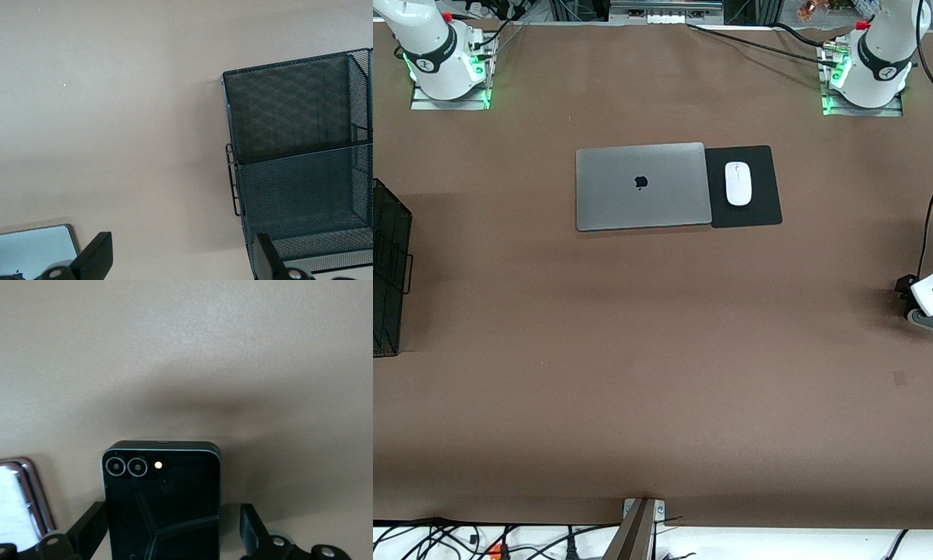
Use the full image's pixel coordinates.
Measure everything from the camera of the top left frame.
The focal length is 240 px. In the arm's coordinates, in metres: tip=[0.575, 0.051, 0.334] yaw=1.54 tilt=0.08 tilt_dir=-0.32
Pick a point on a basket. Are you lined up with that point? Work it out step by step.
Basket: pixel (300, 188)
Spot straight below the gripper: (198, 148)
Gap right in the picture ≈ 0.213 m
Gap up in the picture ≈ -0.086 m
Picture right, in the arm's axes = (cos(yaw), sin(yaw)) = (cos(1.54), sin(1.54)) = (0.031, 1.000)
Picture up, in the arm's axes = (-sin(yaw), cos(yaw)) = (-1.000, 0.031)
Move = gap right * picture right + gap up * picture up = 0.213 * (0.031, 1.000) + (-0.086) * (-1.000, 0.031) = (0.093, 0.210) m
Goal = tip + move = (0.575, 0.051) + (0.093, 0.210) = (0.668, 0.261) m
Distance to move = sqrt(0.093^2 + 0.210^2) = 0.230 m
Lined up (within 0.02 m)? 0.230 >= 0.02, so no
